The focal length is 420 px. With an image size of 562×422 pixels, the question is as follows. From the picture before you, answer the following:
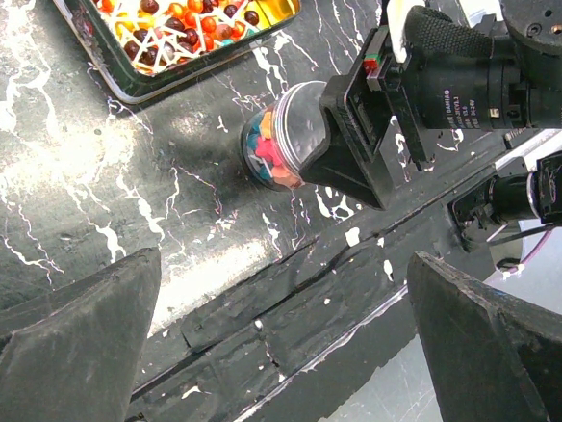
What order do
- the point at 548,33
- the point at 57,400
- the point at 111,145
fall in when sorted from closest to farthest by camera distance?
1. the point at 57,400
2. the point at 548,33
3. the point at 111,145

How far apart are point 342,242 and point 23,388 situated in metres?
0.377

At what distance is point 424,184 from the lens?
1.671 ft

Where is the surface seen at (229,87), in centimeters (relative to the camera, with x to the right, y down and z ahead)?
(-4.7, -11.2, 37.7)

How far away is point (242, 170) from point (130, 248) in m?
0.118

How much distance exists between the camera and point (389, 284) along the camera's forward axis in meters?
0.458

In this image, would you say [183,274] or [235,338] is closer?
[183,274]

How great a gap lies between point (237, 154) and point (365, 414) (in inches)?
11.28

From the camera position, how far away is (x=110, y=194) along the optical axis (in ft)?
1.030

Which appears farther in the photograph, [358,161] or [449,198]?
[449,198]

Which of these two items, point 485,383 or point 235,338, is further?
point 235,338

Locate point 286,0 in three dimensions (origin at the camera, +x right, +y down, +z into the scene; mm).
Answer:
(5, -188, 368)

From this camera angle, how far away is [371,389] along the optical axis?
0.423m

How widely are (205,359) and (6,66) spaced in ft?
0.859

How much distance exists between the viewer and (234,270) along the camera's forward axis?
0.360 meters

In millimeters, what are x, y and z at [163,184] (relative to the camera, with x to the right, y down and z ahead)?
(-95, -21, 336)

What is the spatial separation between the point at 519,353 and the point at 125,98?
1.024 ft

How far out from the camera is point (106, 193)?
1.025ft

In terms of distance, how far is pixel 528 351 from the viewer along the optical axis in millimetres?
74

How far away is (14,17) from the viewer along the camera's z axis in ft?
0.961

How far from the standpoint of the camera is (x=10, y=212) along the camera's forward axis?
0.279 meters

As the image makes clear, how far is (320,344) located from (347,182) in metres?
0.183

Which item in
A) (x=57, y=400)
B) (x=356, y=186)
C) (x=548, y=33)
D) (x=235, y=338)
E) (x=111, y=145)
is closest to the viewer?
(x=57, y=400)
